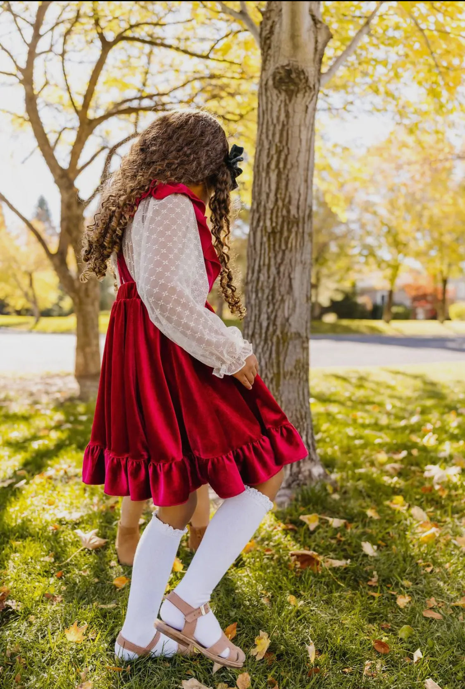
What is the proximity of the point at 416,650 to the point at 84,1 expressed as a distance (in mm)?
6685

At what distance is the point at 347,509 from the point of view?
3.08 metres

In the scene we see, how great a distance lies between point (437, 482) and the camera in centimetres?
348

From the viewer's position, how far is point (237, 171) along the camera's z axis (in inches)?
79.0

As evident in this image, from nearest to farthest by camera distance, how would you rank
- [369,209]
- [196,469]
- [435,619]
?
[196,469] < [435,619] < [369,209]

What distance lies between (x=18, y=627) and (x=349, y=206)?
24.4 meters

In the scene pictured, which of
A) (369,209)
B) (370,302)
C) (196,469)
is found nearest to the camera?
(196,469)

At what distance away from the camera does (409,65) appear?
17.9ft

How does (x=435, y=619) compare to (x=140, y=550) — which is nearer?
(x=140, y=550)

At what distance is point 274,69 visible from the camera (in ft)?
10.3

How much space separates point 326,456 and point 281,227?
1.73 metres

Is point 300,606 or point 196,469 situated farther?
point 300,606

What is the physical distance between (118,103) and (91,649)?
19.8 ft

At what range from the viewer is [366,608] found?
2.26 metres

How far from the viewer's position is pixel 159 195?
5.65 feet

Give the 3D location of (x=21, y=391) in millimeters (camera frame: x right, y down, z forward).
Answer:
(-3025, 666, 7676)

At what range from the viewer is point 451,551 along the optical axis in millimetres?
2689

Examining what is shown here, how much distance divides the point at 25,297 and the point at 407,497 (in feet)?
104

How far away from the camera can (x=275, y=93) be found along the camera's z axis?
319 centimetres

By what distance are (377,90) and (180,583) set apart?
571 cm

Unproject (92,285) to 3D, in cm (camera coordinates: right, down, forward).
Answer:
(-171, -72, 656)

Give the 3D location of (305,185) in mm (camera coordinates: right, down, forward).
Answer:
(443, -963, 3246)
